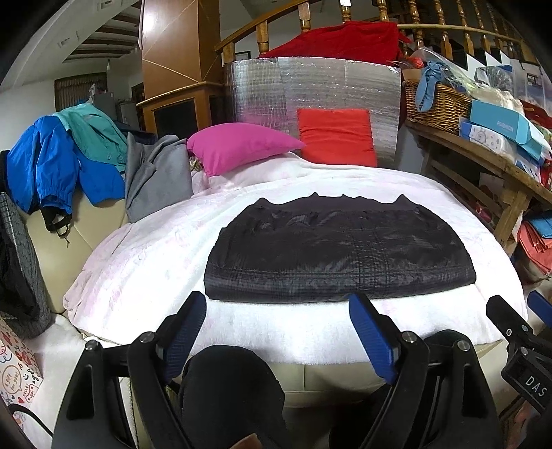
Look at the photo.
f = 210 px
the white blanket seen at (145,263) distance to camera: 426 millimetres
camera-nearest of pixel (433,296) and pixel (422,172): pixel (433,296)
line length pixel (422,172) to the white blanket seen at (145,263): 1526 millimetres
